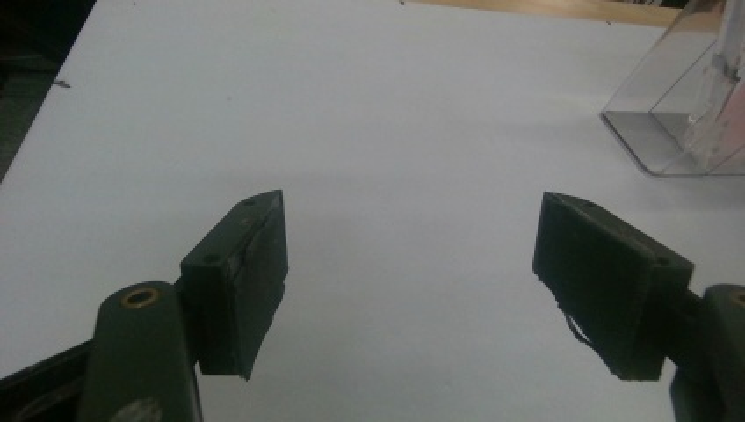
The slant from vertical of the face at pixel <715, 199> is 90 degrees.
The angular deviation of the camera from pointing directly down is 38 degrees.
